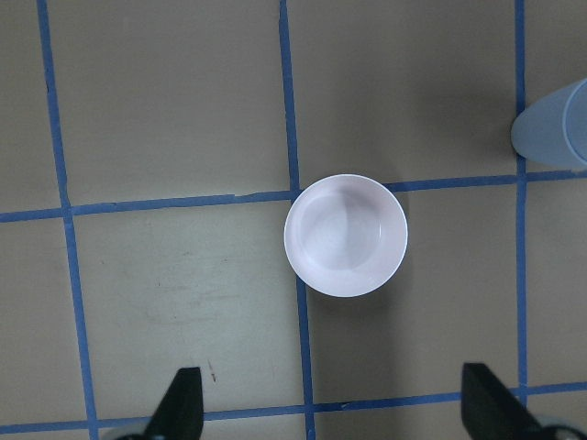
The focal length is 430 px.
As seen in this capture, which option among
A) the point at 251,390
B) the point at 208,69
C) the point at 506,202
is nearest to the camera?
the point at 208,69

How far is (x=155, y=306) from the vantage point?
461 millimetres

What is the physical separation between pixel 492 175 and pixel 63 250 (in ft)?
1.49

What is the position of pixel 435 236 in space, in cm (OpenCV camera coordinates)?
(14.2, 1.8, 45.4)

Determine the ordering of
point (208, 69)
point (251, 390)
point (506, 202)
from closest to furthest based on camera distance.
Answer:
point (208, 69) < point (506, 202) < point (251, 390)

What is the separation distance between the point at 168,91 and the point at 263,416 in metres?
0.36

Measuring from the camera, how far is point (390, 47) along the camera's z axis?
1.380 feet

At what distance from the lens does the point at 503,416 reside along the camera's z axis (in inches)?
4.17

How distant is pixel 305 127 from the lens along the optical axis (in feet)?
1.42

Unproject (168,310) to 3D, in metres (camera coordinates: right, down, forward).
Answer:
(-0.143, 0.099, 0.462)

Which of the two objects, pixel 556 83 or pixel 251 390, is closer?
pixel 556 83

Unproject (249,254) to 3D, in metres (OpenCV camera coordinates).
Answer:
(-0.055, 0.038, 0.454)

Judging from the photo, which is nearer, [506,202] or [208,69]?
[208,69]

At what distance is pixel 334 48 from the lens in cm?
42.0

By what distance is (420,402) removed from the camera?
0.48 m

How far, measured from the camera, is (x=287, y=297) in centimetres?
46.3

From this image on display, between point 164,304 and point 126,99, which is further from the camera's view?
point 164,304

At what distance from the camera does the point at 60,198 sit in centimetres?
44.0

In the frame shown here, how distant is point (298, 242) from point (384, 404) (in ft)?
0.69

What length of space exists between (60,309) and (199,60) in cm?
30.1

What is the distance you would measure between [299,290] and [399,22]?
28.8 centimetres

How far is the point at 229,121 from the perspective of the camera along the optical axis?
16.93 inches

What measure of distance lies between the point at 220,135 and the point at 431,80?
8.57 inches
